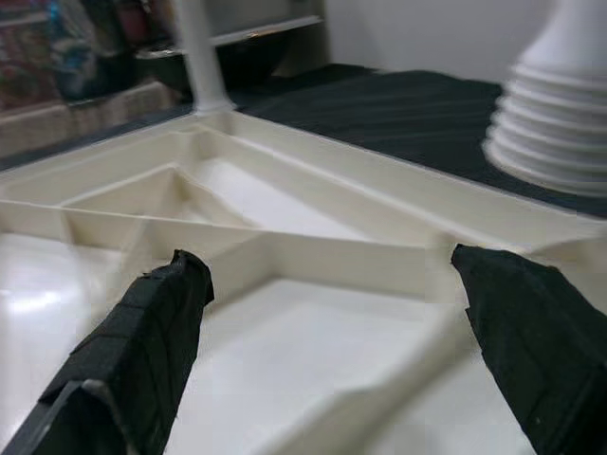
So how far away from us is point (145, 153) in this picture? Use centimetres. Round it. About 43 cm.
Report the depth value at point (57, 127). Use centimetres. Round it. About 89 cm.
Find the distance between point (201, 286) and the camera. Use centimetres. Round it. About 10 cm.
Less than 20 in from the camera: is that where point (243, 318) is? Yes.
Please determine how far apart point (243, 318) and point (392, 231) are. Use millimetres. About 104 mm.
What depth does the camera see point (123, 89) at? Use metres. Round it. About 0.94 m.
